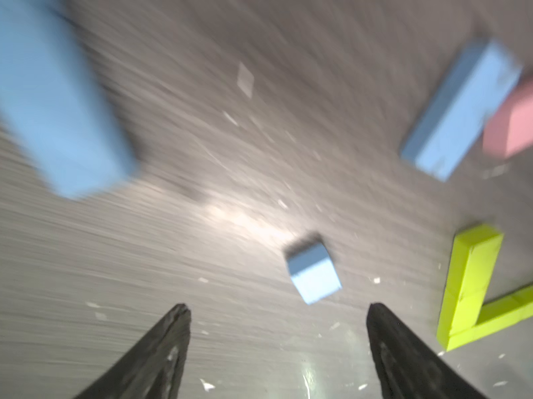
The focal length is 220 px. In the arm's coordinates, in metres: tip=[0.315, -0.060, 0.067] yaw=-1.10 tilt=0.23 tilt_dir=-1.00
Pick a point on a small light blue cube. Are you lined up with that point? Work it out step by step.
Small light blue cube: at (313, 268)
Where the gripper would land: (255, 238)
Offset right in the picture: about 0.035 m
Offset up in the picture: about -0.017 m
Picture right, in the arm's axes = (cos(yaw), sin(yaw)) = (cos(-1.10), sin(-1.10)) = (0.454, -0.891)
Picture up, in the arm's axes = (-sin(yaw), cos(yaw)) = (0.891, 0.454)
Move = offset right * picture right + offset up * picture up = 0.035 * (0.454, -0.891) + (-0.017) * (0.891, 0.454) = (0.001, -0.039) m
New position = tip + move = (0.315, -0.060) + (0.001, -0.039) = (0.316, -0.099) m
Distance to move = sqrt(0.001^2 + (-0.039)^2) = 0.039 m
Lined up (within 0.02 m)? 0.039 >= 0.02, so no
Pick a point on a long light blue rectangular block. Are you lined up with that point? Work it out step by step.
Long light blue rectangular block: at (36, 92)
Where the gripper would land: (255, 238)
Offset right in the picture: about -0.077 m
Offset up in the picture: about 0.083 m
Picture right, in the arm's axes = (cos(yaw), sin(yaw)) = (cos(-1.10), sin(-1.10)) = (0.454, -0.891)
Picture up, in the arm's axes = (-sin(yaw), cos(yaw)) = (0.891, 0.454)
Move = offset right * picture right + offset up * picture up = -0.077 * (0.454, -0.891) + 0.083 * (0.891, 0.454) = (0.039, 0.106) m
New position = tip + move = (0.315, -0.060) + (0.039, 0.106) = (0.354, 0.046) m
Distance to move = sqrt(0.039^2 + 0.106^2) = 0.113 m
Lined up (within 0.02 m)? 0.113 >= 0.02, so no
